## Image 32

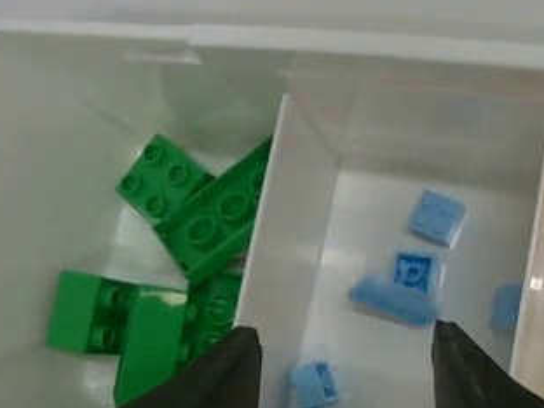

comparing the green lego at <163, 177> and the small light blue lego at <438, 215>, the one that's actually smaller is the small light blue lego.
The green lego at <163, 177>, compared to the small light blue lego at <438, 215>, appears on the left side in the image.
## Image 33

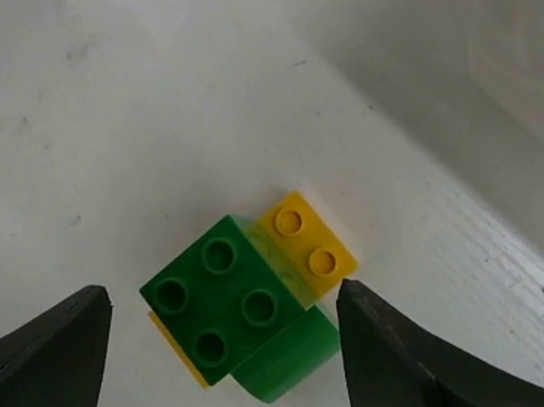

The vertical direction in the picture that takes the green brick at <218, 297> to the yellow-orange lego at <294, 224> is up.
